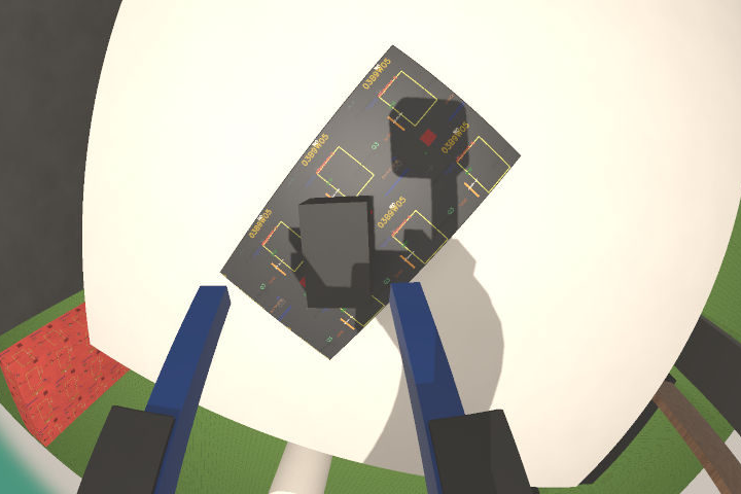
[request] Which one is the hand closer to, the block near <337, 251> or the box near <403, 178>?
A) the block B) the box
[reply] A)
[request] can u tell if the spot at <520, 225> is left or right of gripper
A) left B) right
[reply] B)
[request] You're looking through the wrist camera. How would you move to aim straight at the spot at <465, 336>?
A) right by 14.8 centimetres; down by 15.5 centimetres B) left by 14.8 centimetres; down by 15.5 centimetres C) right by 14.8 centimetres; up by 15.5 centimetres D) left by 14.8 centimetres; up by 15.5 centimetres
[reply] A)
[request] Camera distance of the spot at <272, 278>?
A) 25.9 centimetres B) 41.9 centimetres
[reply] A)
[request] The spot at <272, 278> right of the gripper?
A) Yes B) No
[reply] B)
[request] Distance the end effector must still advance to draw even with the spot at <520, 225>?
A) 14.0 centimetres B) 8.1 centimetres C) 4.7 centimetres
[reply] A)
